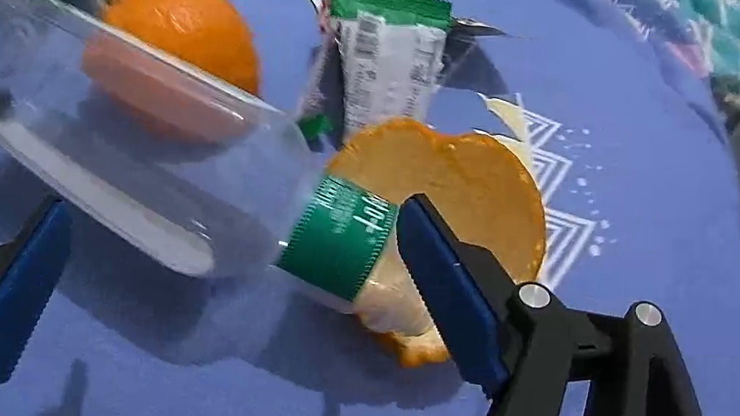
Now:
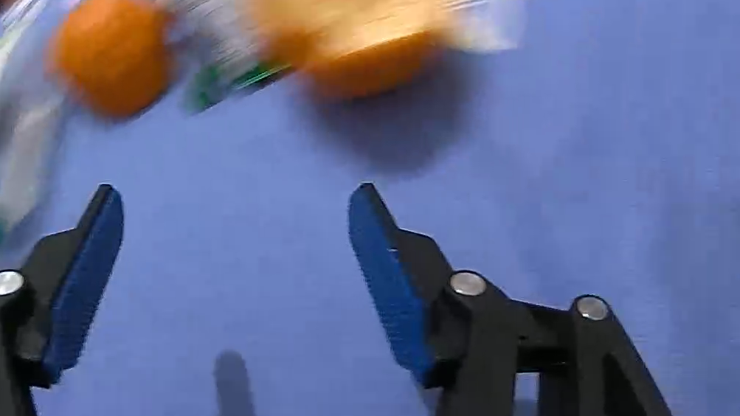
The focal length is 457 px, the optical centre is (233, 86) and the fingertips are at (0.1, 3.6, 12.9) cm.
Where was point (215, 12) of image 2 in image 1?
[360, 72]
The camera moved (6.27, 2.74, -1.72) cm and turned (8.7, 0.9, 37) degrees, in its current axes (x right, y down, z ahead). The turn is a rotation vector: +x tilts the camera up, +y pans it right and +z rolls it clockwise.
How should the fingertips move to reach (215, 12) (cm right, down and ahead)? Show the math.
Match in image 1: (360, 72)
Lens distortion: small
With the camera's turn undone = (360, 72) rotated by (-8.7, -0.9, -37) degrees = (340, 66)
Disparity in x = 340 − 215 = 125 px
Pixels from centre = 340 − 233 = 107 px
Depth = (focal length × move right − pixels from centre × move ahead) / disparity = (457 × 6.27 − 107 × (-1.72)) / 125 = (2865.39 − (-184.04)) / 125 = 3049.43 / 125 = 24.4 cm
Right of the camera = (x − centre x) × depth / focal length = (215 − 233) × 24.4 / 457 = -1.0 cm
Down from the camera = (y − centre y) × depth / focal length = (12 − 86) × 24.4 / 457 = -4.0 cm
Offset = (right, down, depth) − fingertips = (-1.0, -4.0, 24.4) − (0.1, 3.6, 12.9) = (-1.1, -7.6, 11.5) cm
Between the fingers? no
